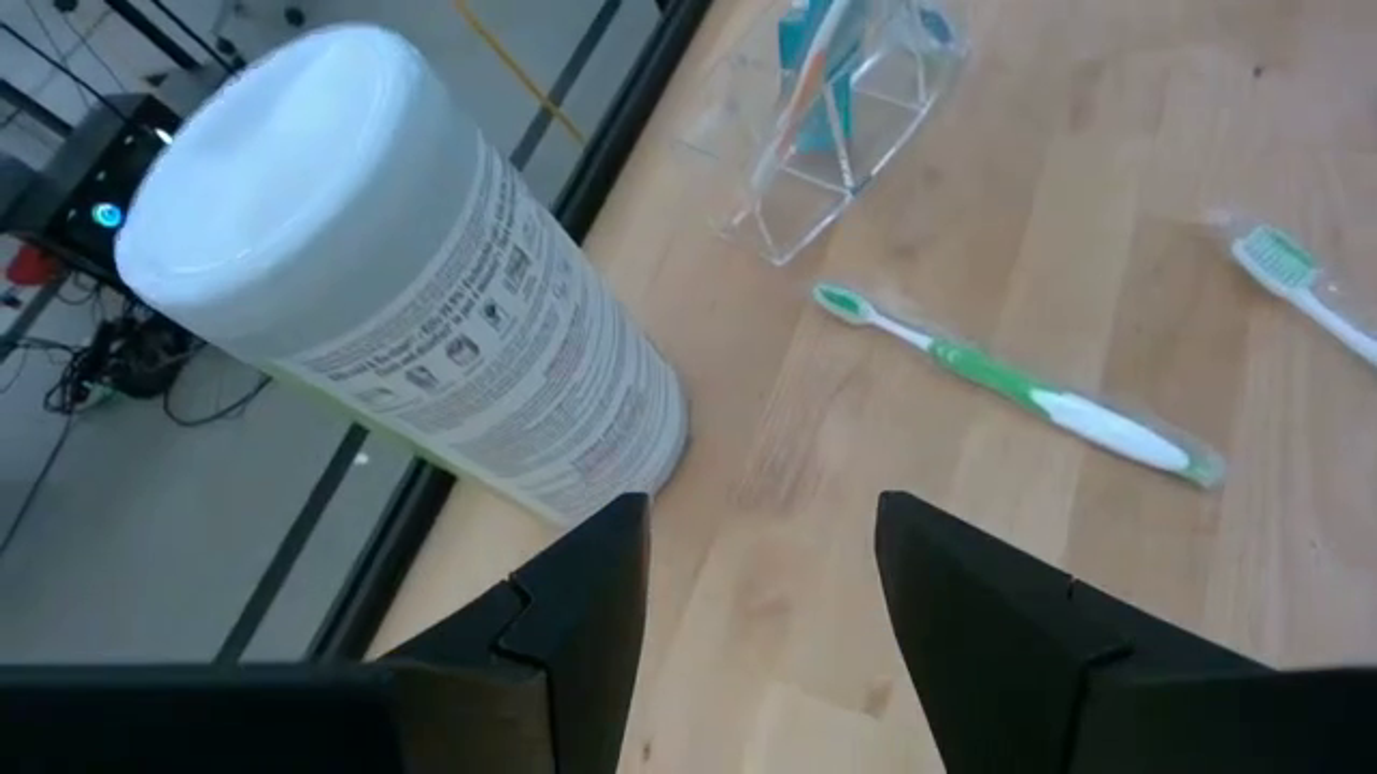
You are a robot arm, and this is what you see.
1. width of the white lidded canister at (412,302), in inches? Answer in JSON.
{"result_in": 3.7}
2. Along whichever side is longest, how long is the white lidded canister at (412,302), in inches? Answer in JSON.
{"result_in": 8.7}
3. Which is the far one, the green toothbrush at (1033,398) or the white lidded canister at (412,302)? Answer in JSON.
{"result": "green toothbrush"}
